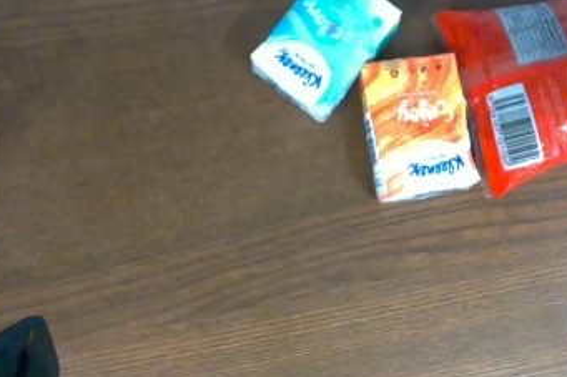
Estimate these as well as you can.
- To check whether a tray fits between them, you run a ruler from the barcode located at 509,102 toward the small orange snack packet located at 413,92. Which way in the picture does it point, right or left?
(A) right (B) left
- B
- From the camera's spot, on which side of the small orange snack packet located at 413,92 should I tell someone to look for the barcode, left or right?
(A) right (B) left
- A
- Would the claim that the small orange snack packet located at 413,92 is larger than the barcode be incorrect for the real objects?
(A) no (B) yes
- A
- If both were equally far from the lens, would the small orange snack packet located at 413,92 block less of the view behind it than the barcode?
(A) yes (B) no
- B
